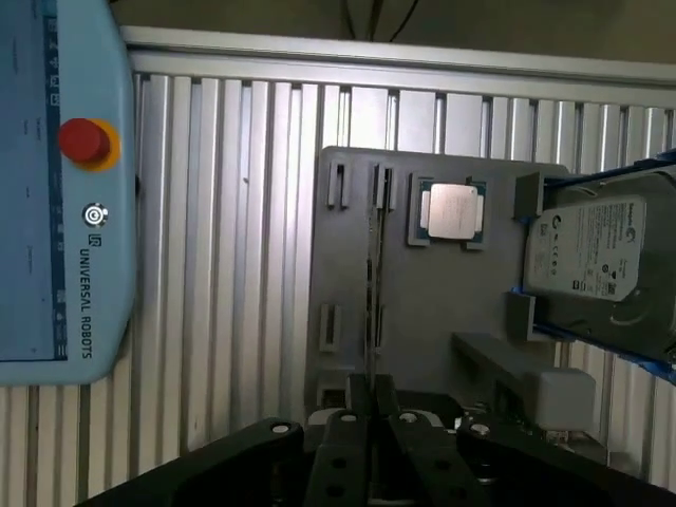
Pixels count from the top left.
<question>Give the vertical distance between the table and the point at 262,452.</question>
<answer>24.7 cm</answer>
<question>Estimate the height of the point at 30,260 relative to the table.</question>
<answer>3.4 cm</answer>
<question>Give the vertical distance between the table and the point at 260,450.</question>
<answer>24.7 cm</answer>
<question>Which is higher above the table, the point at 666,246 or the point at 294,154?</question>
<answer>the point at 666,246</answer>
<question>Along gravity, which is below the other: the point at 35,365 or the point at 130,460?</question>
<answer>the point at 130,460</answer>
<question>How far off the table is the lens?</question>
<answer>33.9 cm</answer>
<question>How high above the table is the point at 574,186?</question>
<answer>6.2 cm</answer>
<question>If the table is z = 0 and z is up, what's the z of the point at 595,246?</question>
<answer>8.9 cm</answer>
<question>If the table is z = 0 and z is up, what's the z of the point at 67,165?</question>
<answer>4.1 cm</answer>
